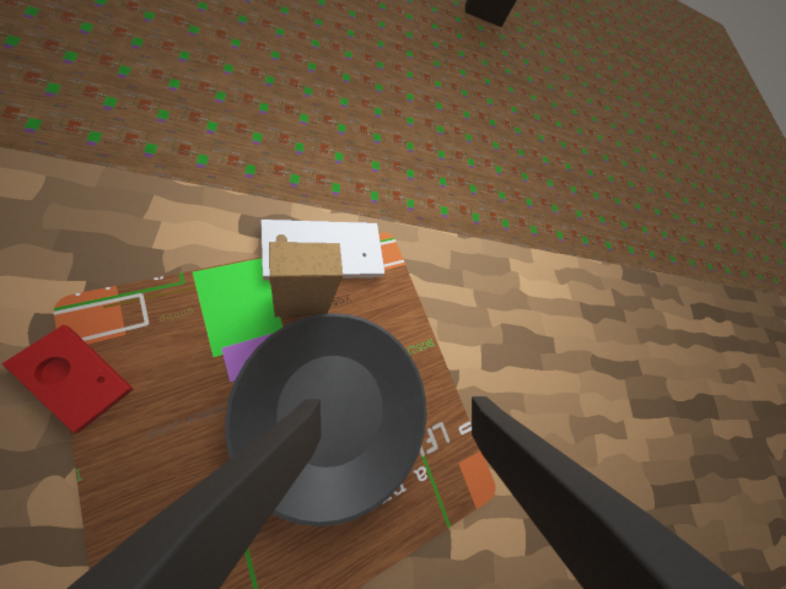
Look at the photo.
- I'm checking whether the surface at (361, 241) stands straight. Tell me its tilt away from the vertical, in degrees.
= 90
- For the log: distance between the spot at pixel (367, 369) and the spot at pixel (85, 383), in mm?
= 222
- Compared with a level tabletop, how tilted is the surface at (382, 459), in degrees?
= 32
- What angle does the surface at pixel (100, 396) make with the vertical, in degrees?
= 90
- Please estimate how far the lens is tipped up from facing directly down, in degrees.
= 26
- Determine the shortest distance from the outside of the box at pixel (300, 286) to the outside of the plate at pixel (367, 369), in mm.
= 5
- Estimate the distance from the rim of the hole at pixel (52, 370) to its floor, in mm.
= 7
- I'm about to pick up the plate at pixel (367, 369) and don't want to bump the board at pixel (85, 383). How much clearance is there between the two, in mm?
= 76
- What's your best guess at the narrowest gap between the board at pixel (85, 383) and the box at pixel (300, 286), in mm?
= 120
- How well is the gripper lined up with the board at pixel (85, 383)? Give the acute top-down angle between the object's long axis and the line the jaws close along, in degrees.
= 41
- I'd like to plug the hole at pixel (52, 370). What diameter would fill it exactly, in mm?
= 21
